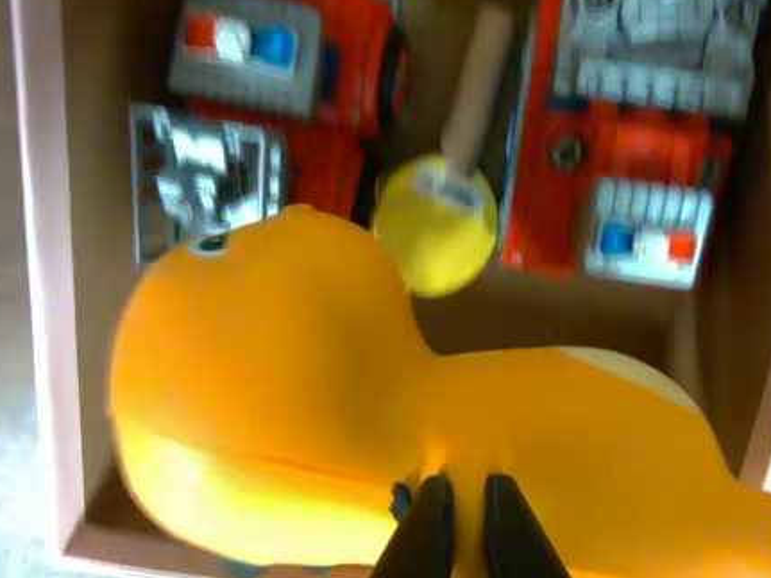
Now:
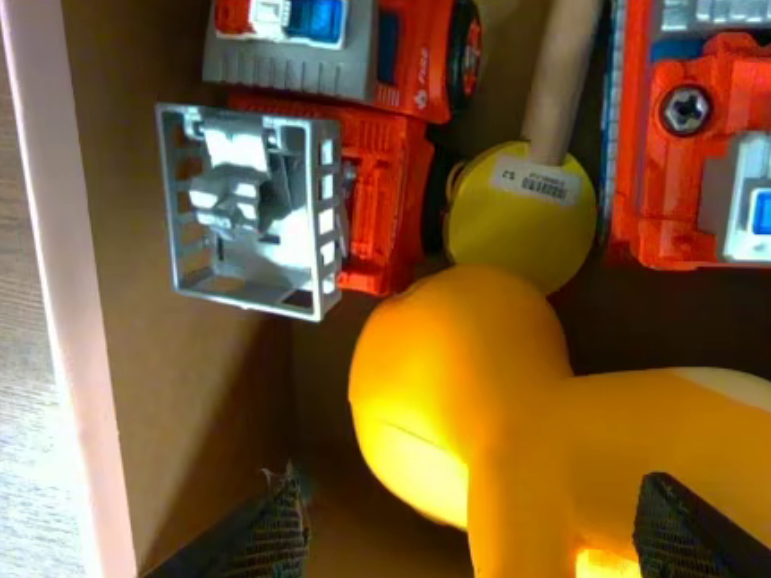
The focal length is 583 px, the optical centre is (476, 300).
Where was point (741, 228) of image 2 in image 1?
[593, 247]
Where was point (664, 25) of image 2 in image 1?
[555, 85]
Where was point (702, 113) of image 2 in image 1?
[577, 157]
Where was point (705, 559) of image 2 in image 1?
on the gripper
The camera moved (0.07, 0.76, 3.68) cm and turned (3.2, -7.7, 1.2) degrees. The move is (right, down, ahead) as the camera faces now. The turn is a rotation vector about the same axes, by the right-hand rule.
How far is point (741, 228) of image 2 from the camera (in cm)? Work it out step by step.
Same point in image 1: (593, 247)
Lens distortion: small
With the camera's turn undone = (593, 247) rotated by (-3.2, 7.7, -1.2) degrees = (676, 275)
Disparity in x = 676 - 741 = -65 px
Pixels from centre = 676 - 476 = 200 px
Depth = (focal length * move right - pixels from centre * move ahead) / disparity = (583 * 0.07 - 200 * 3.68) / (-65) = (40.81 - 736) / (-65) = -695.19 / (-65) = 10.7 cm
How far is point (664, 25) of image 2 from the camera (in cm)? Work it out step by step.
Same point in image 1: (555, 85)
Lens distortion: small
With the camera's turn undone = (555, 85) rotated by (-3.2, 7.7, -1.2) degrees = (630, 114)
Disparity in y = 114 - 25 = 89 px
Pixels from centre = 114 - 300 = -186 px
Depth = (focal length * move down - pixels from centre * move ahead) / disparity = (583 * 0.76 - (-186) * 3.68) / 89 = (443.08 - (-684.48)) / 89 = 1127.56 / 89 = 12.7 cm
